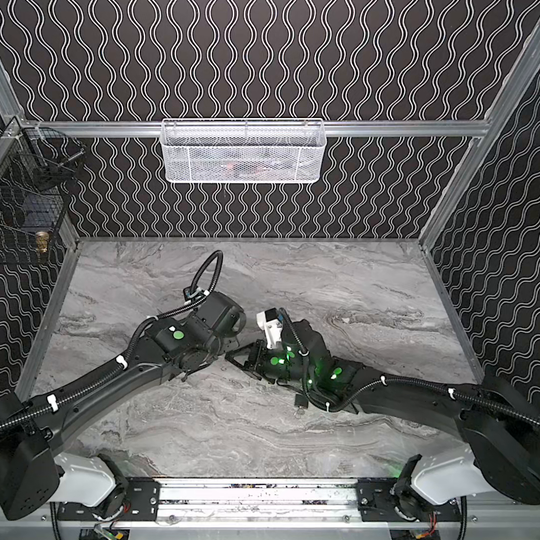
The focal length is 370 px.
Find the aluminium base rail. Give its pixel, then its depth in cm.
(263, 501), 77.0 cm
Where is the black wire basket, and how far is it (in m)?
(16, 217), 0.948 m
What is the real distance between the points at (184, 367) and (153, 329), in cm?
7.3
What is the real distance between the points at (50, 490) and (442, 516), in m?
0.732
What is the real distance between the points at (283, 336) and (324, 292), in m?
0.494
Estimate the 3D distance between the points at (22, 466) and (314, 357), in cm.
42.8
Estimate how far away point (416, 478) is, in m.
0.633
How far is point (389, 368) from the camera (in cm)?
94.8
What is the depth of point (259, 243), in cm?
122.7
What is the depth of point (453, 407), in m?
0.480
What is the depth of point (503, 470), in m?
0.435
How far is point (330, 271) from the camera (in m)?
1.144
